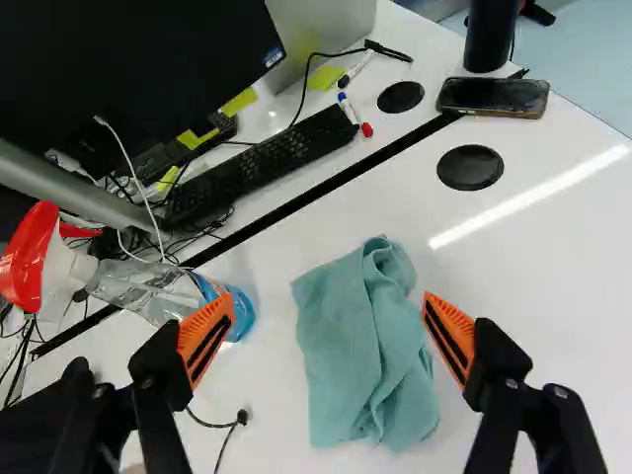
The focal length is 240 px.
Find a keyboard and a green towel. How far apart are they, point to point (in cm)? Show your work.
Keyboard: at (198, 201), depth ≈ 48.7 cm
Green towel: at (360, 335), depth ≈ 26.5 cm
Offset in the image plane ≈ 35.8 cm
Depth offset = 48.7 − 26.5 = 22.2 cm
Straight-line distance = √(offset in the image plane² + depth offset²) = √(35.8² + 22.2²) = 42.1 cm
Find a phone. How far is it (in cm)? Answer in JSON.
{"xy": [477, 96], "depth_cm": 39.8}
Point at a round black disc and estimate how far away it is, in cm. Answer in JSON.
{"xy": [470, 167], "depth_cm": 36.3}
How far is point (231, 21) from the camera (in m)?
0.347
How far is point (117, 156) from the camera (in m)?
0.420
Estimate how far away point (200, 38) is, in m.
0.344
